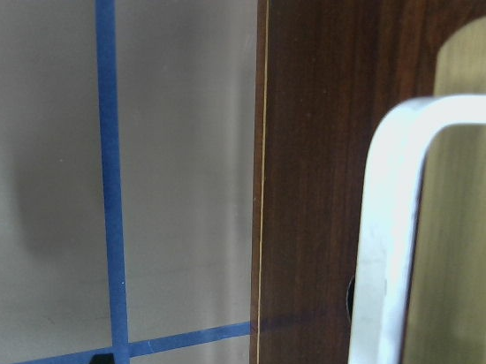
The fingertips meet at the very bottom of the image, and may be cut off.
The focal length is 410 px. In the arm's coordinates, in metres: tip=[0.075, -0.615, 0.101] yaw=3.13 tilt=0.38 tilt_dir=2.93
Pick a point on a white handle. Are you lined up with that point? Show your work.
White handle: pixel (404, 136)
Spot straight below the gripper: (165, 277)
Error right in the picture ~ 0.036 m
Error up in the picture ~ 0.084 m
Picture right, in the arm's axes = (cos(yaw), sin(yaw)) = (cos(3.13), sin(3.13)) = (-1.000, 0.012)
Picture up, in the arm's axes = (-sin(yaw), cos(yaw)) = (-0.012, -1.000)
Move = error right * picture right + error up * picture up = 0.036 * (-1.000, 0.012) + 0.084 * (-0.012, -1.000) = (-0.037, -0.084) m
New position = tip + move = (0.075, -0.615) + (-0.037, -0.084) = (0.038, -0.699) m
Length of the move = sqrt((-0.037)**2 + (-0.084)**2) = 0.092 m
Lined up (within 0.02 m)? 0.092 >= 0.02, so no
